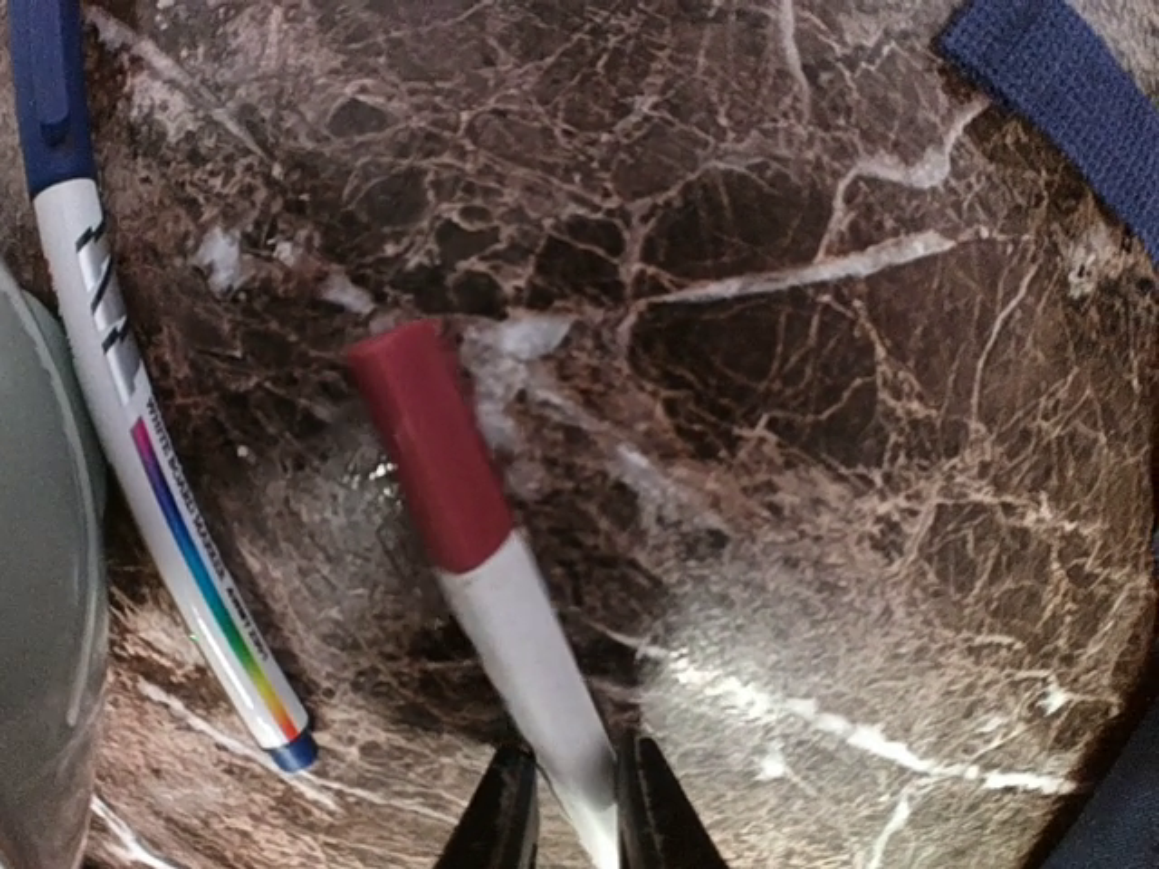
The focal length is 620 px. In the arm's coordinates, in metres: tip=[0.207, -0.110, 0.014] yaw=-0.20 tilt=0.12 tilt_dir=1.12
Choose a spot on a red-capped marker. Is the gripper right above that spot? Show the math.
Red-capped marker: pixel (455, 491)
Spot straight below the gripper: (577, 740)
Gap right in the image ~ -0.014 m
Gap up in the image ~ 0.050 m
Image right, in the arm's axes = (cos(yaw), sin(yaw)) = (cos(-0.20), sin(-0.20)) = (0.980, -0.199)
Image up, in the arm's axes = (-sin(yaw), cos(yaw)) = (0.199, 0.980)
Move = gap right * image right + gap up * image up = -0.014 * (0.980, -0.199) + 0.050 * (0.199, 0.980) = (-0.004, 0.052) m
Target = tip + move = (0.207, -0.110) + (-0.004, 0.052) = (0.203, -0.058) m
Distance to move = sqrt((-0.004)**2 + 0.052**2) = 0.052 m
Lined up (within 0.02 m)? 0.052 >= 0.02, so no
